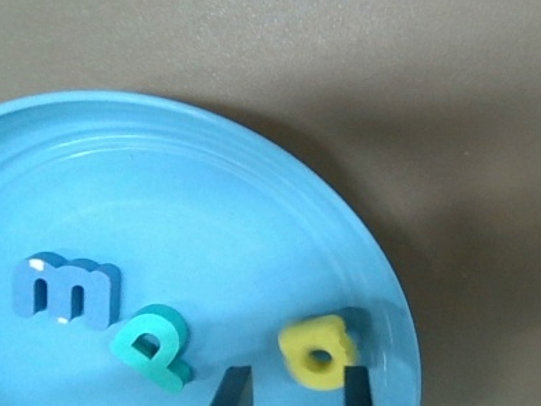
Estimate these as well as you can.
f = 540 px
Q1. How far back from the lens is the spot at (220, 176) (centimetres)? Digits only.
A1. 17.7

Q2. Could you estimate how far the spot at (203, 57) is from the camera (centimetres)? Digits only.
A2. 17.8

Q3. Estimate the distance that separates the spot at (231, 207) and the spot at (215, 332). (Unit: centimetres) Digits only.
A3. 4.9

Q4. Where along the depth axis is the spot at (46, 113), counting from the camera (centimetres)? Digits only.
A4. 17.0

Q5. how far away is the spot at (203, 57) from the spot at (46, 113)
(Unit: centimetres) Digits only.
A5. 5.1

